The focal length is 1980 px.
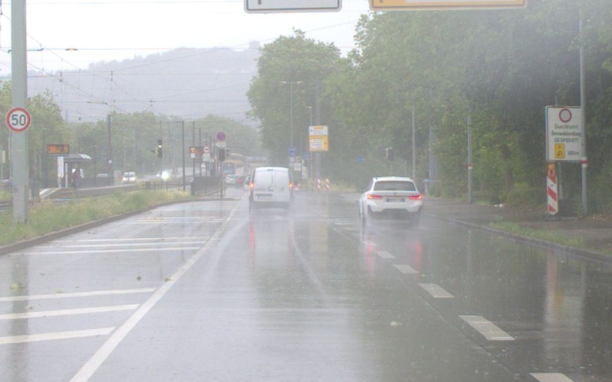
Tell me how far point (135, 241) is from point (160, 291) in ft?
4.27

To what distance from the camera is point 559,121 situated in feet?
186

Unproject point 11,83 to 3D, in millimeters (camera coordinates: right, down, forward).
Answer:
(-6884, -2494, 46257)

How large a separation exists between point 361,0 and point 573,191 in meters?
13.1

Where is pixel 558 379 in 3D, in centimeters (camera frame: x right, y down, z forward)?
(726, 538, 5665)

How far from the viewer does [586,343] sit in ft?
187

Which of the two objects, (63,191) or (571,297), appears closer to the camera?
(63,191)

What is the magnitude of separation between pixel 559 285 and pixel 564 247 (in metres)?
11.0

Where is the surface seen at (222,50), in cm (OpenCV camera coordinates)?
(-194, -323, 4595)

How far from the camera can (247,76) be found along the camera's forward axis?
46.1 meters

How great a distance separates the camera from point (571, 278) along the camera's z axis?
56.4 m

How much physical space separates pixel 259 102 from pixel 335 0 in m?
2.93

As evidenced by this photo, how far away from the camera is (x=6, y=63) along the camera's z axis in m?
45.6

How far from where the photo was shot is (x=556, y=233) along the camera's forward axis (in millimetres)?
43293

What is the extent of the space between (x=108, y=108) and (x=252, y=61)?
352 centimetres

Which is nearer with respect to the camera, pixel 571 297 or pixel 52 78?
pixel 52 78

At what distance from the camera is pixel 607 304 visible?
45.6 m

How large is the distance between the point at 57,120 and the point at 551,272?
12.0m

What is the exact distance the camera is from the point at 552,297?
151 feet

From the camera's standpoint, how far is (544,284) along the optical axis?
46.0 metres

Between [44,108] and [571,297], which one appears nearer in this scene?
[44,108]
